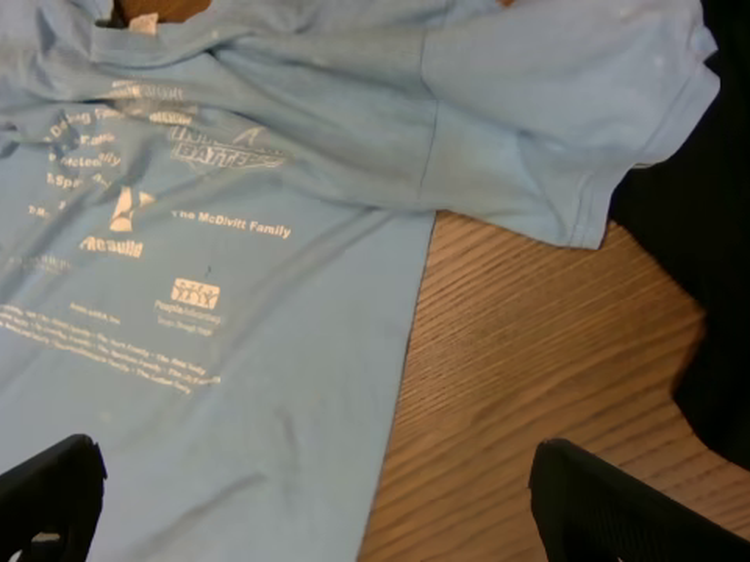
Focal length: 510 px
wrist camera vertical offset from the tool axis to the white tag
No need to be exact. Up by 9 cm
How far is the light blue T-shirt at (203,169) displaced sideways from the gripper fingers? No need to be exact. Left by 9 cm
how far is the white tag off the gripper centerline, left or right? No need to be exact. Left by 15 cm
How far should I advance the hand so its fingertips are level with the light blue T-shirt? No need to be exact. About 32 cm
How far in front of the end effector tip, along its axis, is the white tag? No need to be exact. About 40 cm
